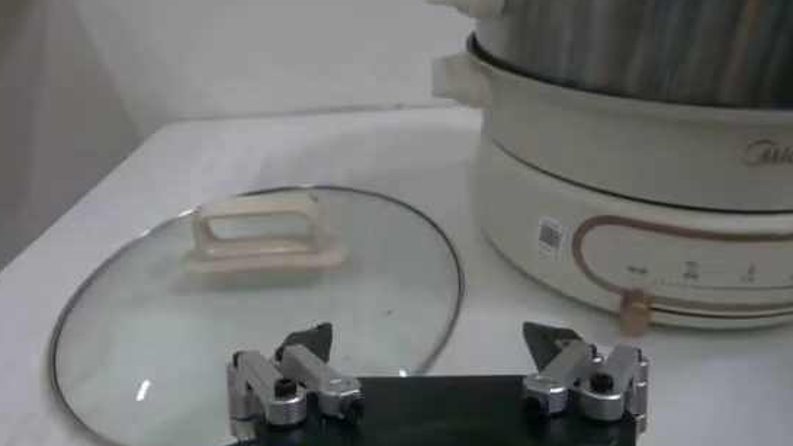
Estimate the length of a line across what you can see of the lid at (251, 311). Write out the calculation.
Actual size ~ 28.5 cm
Endpoints: (51, 384), (448, 240)
Size in pixels = sqrt((448 - 51)**2 + (384 - 240)**2) = 422 px
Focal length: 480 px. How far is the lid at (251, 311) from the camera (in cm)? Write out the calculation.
Distance = focal length * actual size / size in pixels = 480 * 28.5 / 422 = 32.4 cm
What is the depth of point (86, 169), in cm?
70.3
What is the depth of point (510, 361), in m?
0.29
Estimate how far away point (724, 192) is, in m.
0.24
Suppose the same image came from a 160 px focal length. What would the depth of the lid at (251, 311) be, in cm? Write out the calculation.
Distance = focal length * actual size / size in pixels = 160 * 28.5 / 422 = 10.8 cm
